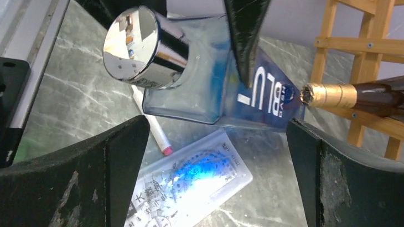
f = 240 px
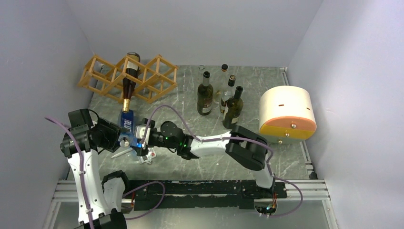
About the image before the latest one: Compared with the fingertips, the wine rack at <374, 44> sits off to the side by 8.5 in to the right.
